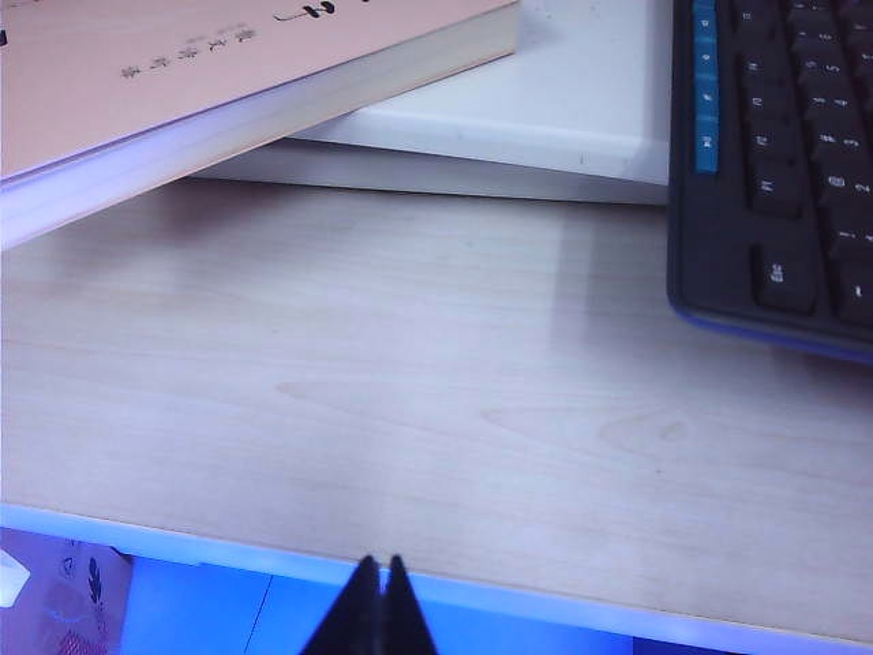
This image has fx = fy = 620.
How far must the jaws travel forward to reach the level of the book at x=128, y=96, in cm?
That'd be 15.6cm.
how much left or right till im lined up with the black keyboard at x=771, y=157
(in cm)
10.0cm right, more or less.
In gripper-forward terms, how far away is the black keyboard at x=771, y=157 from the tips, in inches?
Approximately 4.6in.
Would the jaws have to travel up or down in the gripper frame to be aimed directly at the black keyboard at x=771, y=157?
Go up.
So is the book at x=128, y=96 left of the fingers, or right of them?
Left, no doubt.
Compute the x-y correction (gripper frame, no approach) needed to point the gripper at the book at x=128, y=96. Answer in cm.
You'd move 10.1cm left and 3.8cm up.
